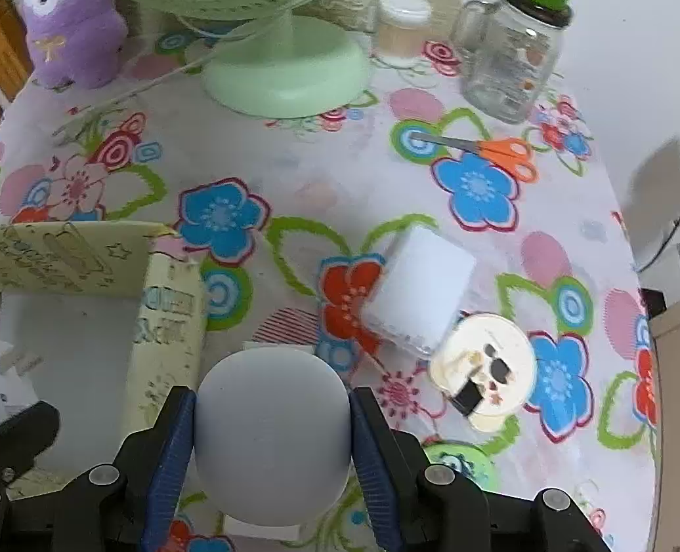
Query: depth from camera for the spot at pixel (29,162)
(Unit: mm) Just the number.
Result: 315
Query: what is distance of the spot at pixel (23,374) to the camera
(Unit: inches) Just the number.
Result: 4.9
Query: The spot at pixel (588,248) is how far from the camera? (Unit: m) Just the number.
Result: 0.324
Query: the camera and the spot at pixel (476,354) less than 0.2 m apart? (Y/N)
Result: N
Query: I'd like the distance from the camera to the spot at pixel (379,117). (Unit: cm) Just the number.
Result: 36.1
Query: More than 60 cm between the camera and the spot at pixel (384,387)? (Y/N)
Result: N
